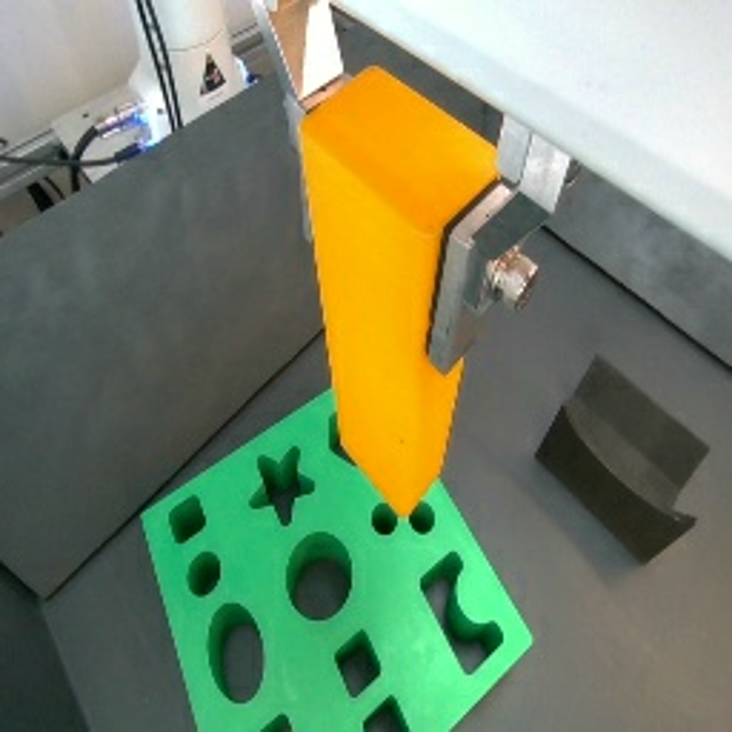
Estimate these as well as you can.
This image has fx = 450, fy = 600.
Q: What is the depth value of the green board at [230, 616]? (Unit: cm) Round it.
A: Roughly 36 cm from the viewpoint.
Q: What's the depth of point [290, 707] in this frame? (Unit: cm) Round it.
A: Close to 32 cm.
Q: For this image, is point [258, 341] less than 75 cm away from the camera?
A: Yes.
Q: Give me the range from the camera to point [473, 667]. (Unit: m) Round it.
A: Close to 0.37 m.
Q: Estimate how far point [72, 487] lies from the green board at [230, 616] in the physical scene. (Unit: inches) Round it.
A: About 7 in apart.
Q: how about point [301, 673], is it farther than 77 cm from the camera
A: No.
